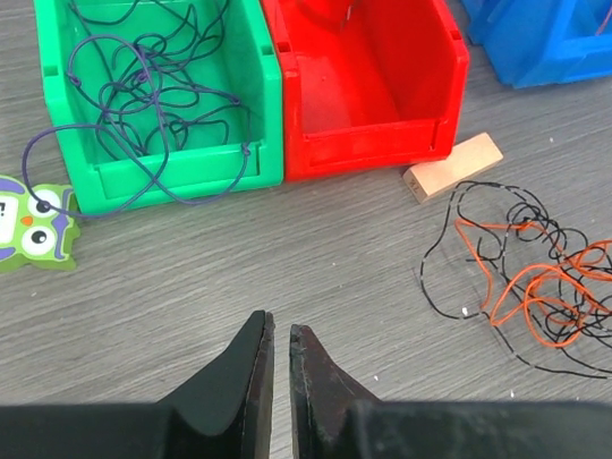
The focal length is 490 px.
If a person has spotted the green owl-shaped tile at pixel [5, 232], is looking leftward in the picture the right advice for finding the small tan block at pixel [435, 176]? no
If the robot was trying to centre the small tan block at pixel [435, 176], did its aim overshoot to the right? no
